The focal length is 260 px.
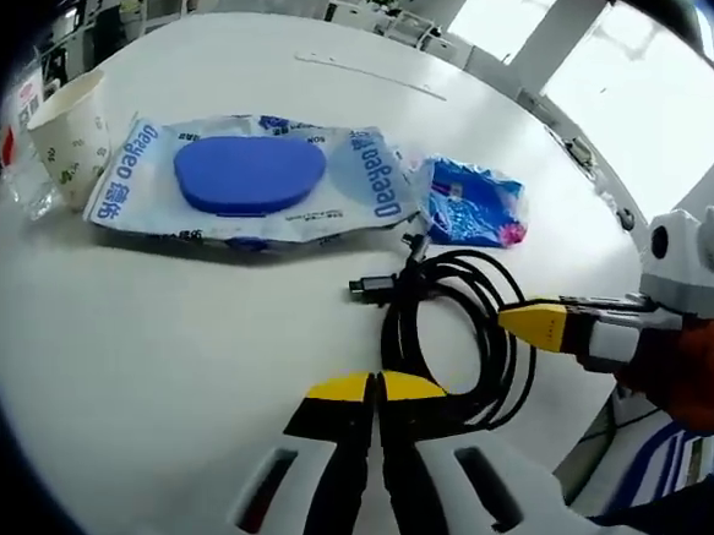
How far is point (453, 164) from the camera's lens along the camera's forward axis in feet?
0.675

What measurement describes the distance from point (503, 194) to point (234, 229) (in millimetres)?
243

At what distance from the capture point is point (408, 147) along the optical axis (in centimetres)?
24.8

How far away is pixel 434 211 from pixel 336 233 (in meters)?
0.089

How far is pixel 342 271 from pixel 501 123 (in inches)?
24.36

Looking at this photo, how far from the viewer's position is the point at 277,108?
21.3cm

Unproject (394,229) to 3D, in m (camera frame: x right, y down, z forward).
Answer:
(0.026, -0.027, 0.179)

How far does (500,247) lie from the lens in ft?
0.715

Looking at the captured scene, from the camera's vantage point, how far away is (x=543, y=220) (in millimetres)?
293

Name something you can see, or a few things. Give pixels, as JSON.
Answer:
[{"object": "paper cup", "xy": [67, 114]}]

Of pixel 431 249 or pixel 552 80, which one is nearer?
pixel 431 249

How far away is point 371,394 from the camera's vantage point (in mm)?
93

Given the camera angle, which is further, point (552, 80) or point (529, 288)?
point (552, 80)

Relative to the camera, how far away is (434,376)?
0.442 ft

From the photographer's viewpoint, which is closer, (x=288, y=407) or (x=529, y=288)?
(x=288, y=407)

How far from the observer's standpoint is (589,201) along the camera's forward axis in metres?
0.568

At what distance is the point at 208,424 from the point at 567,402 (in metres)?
0.275

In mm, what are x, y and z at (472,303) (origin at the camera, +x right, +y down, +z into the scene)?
(78, 25, 163)
